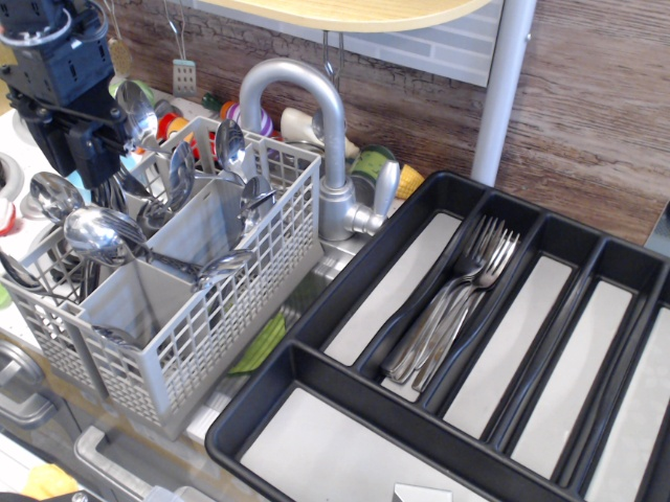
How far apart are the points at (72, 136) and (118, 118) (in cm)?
3.7
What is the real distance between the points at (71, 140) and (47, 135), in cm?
3.2
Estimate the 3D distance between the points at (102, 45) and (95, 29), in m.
0.011
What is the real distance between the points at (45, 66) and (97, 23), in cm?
4.2
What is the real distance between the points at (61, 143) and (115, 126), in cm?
7.0
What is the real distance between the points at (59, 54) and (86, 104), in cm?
3.2
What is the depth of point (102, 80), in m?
0.397
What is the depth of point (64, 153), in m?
0.430
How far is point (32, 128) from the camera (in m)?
0.406
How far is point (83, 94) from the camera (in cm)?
38.7
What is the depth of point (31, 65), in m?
0.364
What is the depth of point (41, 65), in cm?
35.9
